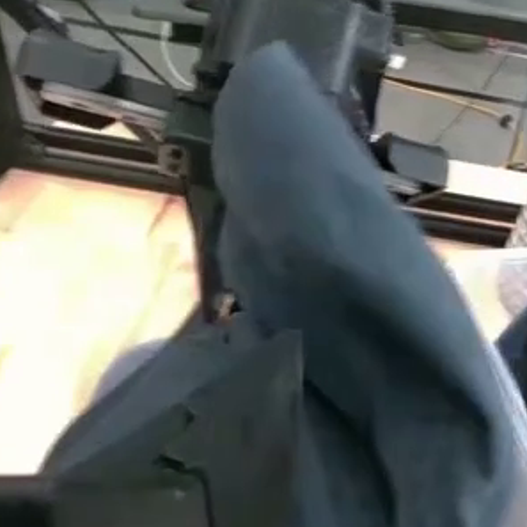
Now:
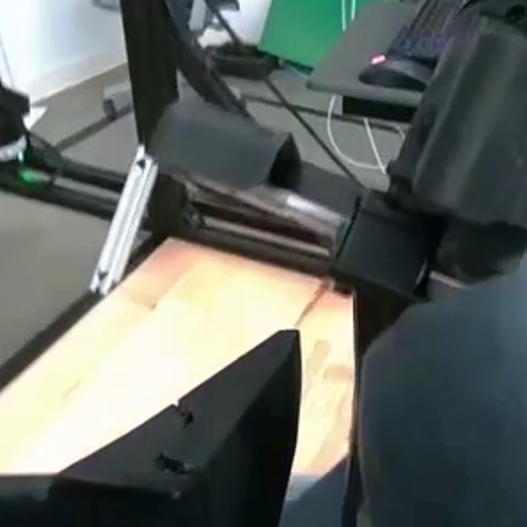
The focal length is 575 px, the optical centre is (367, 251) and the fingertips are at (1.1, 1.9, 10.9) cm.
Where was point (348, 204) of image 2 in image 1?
[168, 102]
